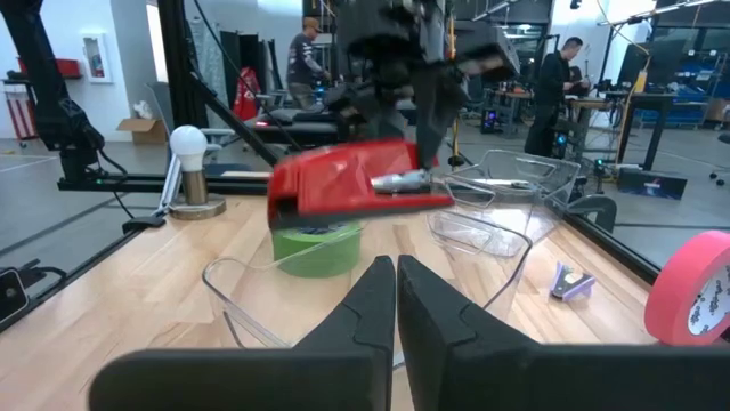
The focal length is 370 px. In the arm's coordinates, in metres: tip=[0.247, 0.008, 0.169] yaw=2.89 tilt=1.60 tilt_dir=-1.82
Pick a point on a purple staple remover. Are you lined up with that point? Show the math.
Purple staple remover: pixel (564, 290)
Going straight down, the gripper lands: below the image
Gap right in the image: about 0.237 m
Gap up in the image: about 0.285 m
Image right, in the arm's axes = (cos(yaw), sin(yaw)) = (cos(2.89), sin(2.89)) = (-0.969, 0.249)
Image up, in the arm's axes = (-sin(yaw), cos(yaw)) = (-0.249, -0.969)
Move = gap right * image right + gap up * image up = 0.237 * (-0.969, 0.249) + 0.285 * (-0.249, -0.969) = (-0.301, -0.217) m
Goal = tip + move = (0.247, 0.008) + (-0.301, -0.217) = (-0.054, -0.209) m
Length of the move = sqrt((-0.301)^2 + (-0.217)^2) = 0.371 m
Lined up (within 0.02 m)? 0.371 >= 0.02, so no
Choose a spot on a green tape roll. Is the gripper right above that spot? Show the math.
Green tape roll: pixel (327, 262)
Going straight down, the gripper lands: below the image
Gap right in the image: about -0.047 m
Gap up in the image: about 0.327 m
Image right, in the arm's axes = (cos(yaw), sin(yaw)) = (cos(2.89), sin(2.89)) = (-0.969, 0.249)
Image up, in the arm's axes = (-sin(yaw), cos(yaw)) = (-0.249, -0.969)
Move = gap right * image right + gap up * image up = -0.047 * (-0.969, 0.249) + 0.327 * (-0.249, -0.969) = (-0.036, -0.329) m
Goal = tip + move = (0.247, 0.008) + (-0.036, -0.329) = (0.211, -0.321) m
Length of the move = sqrt((-0.036)^2 + (-0.329)^2) = 0.331 m
Lined up (within 0.02 m)? 0.331 >= 0.02, so no
